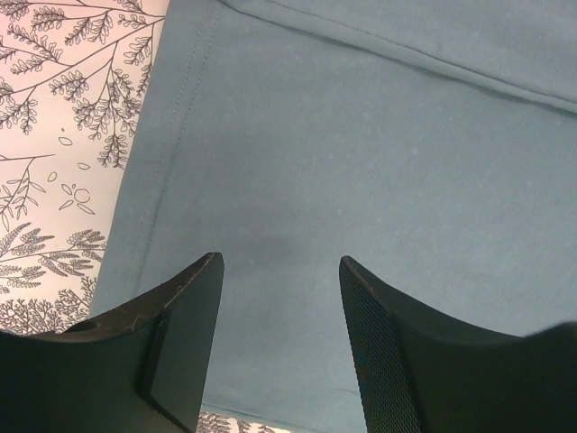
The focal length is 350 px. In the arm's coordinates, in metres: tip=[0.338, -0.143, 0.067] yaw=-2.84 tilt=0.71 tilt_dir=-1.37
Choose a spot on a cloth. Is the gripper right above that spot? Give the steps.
Cloth: at (391, 134)
Where the gripper would land: (271, 236)
Error right in the image: about 0.065 m
Error up in the image: about 0.056 m
Image right, in the arm's axes = (cos(yaw), sin(yaw)) = (cos(-2.84), sin(-2.84)) = (-0.955, -0.297)
Image up, in the arm's axes = (-sin(yaw), cos(yaw)) = (0.297, -0.955)
Move = error right * image right + error up * image up = 0.065 * (-0.955, -0.297) + 0.056 * (0.297, -0.955) = (-0.045, -0.073) m
Target = tip + move = (0.338, -0.143) + (-0.045, -0.073) = (0.293, -0.216) m
Distance to move = sqrt((-0.045)^2 + (-0.073)^2) = 0.086 m
Lined up (within 0.02 m)? 0.086 >= 0.02, so no
